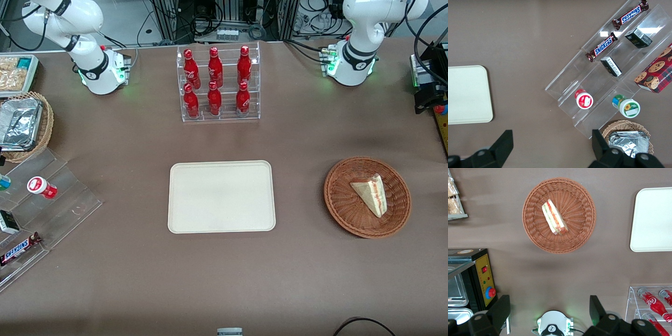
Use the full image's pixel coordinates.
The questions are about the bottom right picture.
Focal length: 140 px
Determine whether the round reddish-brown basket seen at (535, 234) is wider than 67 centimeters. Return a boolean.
False

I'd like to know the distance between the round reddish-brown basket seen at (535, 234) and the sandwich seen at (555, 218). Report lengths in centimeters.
The distance separating the round reddish-brown basket seen at (535, 234) and the sandwich seen at (555, 218) is roughly 13.7 centimeters.

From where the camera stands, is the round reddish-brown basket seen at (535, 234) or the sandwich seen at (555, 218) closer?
Of the two, the round reddish-brown basket seen at (535, 234) and the sandwich seen at (555, 218), the one nearest the camera is the sandwich.

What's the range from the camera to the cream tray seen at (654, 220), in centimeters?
In this image, the depth of the cream tray seen at (654, 220) is roughly 57.8 centimeters.

